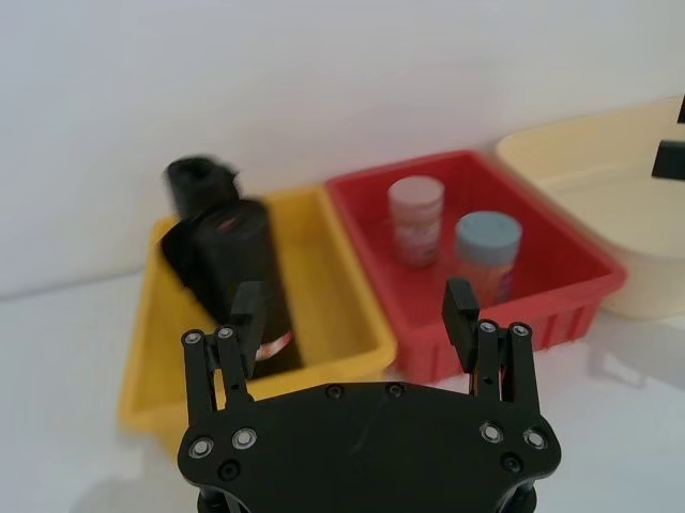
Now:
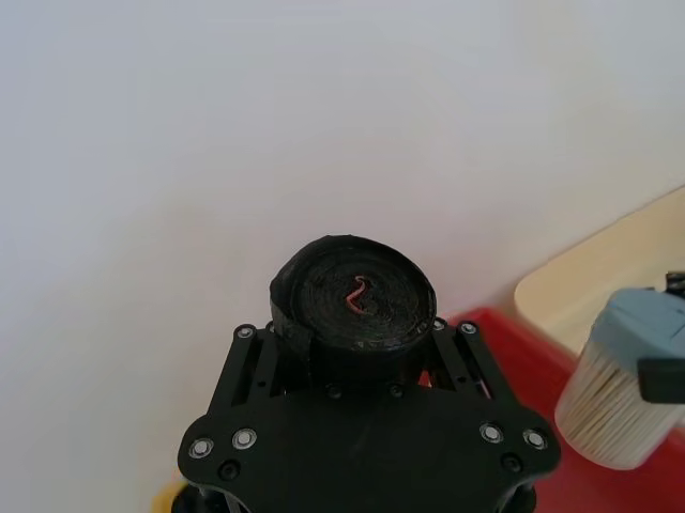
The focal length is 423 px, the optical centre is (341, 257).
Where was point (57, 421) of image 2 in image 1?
[111, 114]
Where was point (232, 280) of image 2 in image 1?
[261, 43]
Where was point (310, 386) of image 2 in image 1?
on the gripper
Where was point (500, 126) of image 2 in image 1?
out of view
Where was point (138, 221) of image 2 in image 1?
out of view
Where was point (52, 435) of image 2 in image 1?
[106, 125]
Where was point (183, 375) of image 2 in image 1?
[208, 114]
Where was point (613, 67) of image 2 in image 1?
out of view
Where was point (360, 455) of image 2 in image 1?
on the gripper
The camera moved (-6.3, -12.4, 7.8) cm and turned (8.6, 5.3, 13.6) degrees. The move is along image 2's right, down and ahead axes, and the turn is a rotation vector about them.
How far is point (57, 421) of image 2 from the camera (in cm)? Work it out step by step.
Same point in image 1: (111, 114)
Lens distortion: small
Corrected for the turn = (111, 114) rotated by (-8.6, -5.3, -13.6) degrees = (45, 238)
Disparity in y = 238 - 421 = -183 px
Pixels from centre = 238 - 257 = -19 px
Depth = (focal length * move down - pixels from centre * move ahead) / disparity = (423 * (-12.4) - (-19) * 7.8) / (-183) = (-5245.2 - (-148.2)) / (-183) = -5097 / (-183) = 27.9 cm
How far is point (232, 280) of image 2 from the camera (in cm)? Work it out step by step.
Same point in image 1: (261, 43)
Lens distortion: small
Corrected for the turn = (261, 43) rotated by (-8.6, -5.3, -13.6) degrees = (186, 141)
Disparity in y = 141 - 280 = -139 px
Pixels from centre = 141 - 257 = -116 px
Depth = (focal length * move down - pixels from centre * move ahead) / disparity = (423 * (-12.4) - (-116) * 7.8) / (-139) = (-5245.2 - (-904.8)) / (-139) = -4340.4 / (-139) = 31.2 cm
